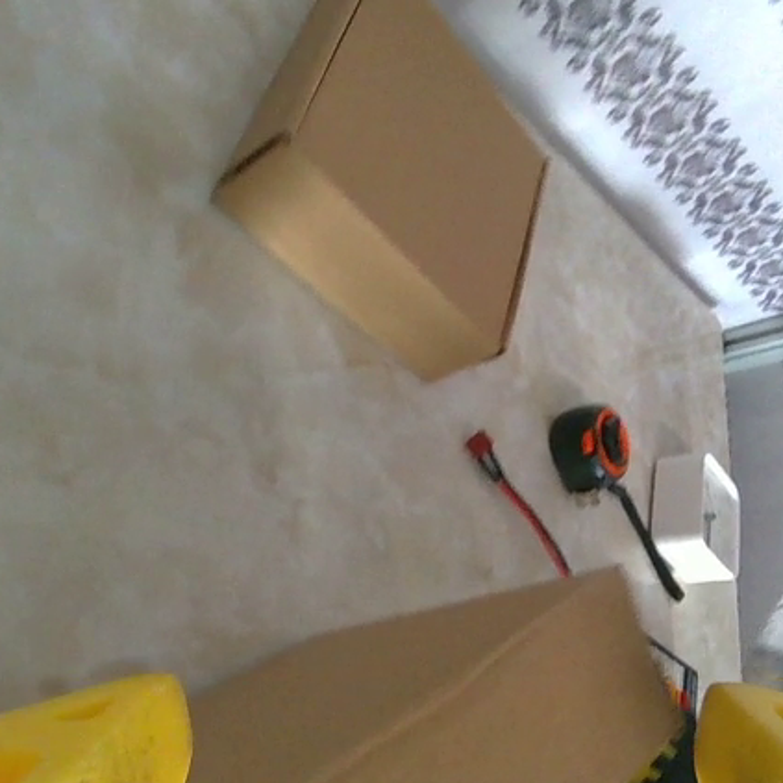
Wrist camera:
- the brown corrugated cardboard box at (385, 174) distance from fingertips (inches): 11.1
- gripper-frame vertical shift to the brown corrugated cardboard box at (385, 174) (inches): up 1.6
